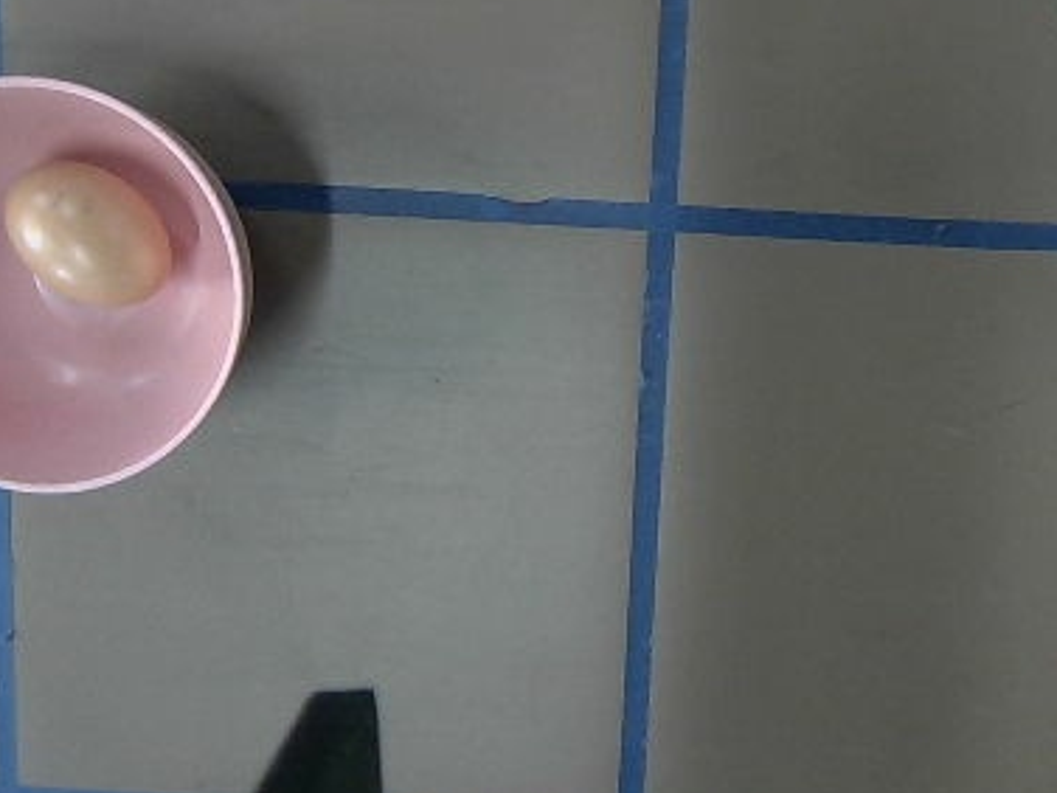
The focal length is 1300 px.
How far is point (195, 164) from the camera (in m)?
0.409
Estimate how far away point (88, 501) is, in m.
0.485
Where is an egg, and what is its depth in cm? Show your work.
Position in the image: (82, 226)
Edges: (17, 179), (155, 290)
Apparent span = √((155 − 17)² + (290 − 179)²) = 177 px
True span ≈ 5.8 cm
Depth = focal length × true span / apparent span = 1300 × 5.8 / 177 = 42.6 cm
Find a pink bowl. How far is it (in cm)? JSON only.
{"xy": [32, 389], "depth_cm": 45.1}
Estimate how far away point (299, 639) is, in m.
0.491
